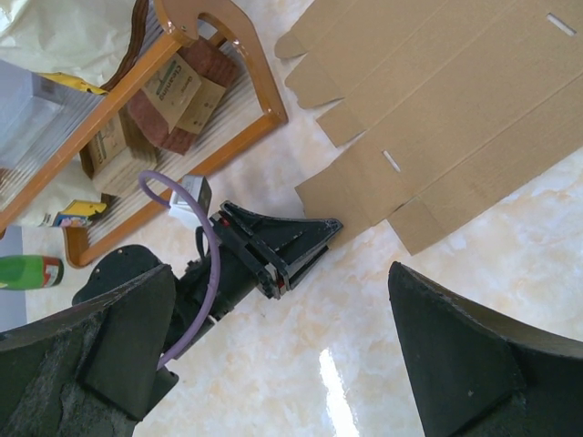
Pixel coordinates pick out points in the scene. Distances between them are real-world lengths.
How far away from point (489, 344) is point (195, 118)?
0.467 metres

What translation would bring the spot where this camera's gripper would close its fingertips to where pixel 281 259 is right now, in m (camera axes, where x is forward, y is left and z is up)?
(0.185, 0.005, -0.016)

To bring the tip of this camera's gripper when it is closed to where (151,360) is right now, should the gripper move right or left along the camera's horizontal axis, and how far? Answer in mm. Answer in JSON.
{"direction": "left", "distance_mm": 44}

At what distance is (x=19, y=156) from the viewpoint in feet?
1.622

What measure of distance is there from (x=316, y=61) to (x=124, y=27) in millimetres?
213

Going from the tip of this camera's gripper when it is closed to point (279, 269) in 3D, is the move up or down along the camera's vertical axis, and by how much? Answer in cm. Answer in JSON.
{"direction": "down", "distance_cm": 2.3}

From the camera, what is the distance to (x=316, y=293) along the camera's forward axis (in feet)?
1.308

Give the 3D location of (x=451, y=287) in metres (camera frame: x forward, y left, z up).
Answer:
(0.323, -0.145, -0.060)

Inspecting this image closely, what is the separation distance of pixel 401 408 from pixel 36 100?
0.535 meters

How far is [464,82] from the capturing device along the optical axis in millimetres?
335

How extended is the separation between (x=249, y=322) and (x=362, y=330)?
0.150 metres

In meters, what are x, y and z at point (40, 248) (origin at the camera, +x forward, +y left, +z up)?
(0.802, 0.570, -0.060)

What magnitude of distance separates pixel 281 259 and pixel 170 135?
0.845ft

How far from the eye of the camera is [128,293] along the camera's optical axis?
0.346ft

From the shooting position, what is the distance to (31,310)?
791 mm

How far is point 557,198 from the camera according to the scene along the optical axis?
28.6 centimetres

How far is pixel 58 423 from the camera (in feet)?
0.238

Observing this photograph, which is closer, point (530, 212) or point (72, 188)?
point (530, 212)

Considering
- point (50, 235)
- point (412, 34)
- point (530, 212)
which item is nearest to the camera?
point (530, 212)

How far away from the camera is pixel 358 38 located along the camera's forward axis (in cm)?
40.3

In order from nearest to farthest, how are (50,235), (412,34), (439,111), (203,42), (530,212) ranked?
(530,212) < (439,111) < (412,34) < (203,42) < (50,235)

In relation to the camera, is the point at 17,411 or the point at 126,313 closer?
the point at 17,411

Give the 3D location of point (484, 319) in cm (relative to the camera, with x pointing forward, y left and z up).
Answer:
(8.9, -4.9, -2.5)

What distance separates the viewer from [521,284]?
0.962ft

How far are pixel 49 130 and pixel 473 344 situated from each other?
554 mm

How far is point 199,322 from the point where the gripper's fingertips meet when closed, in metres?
0.168

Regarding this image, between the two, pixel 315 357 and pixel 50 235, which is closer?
pixel 315 357
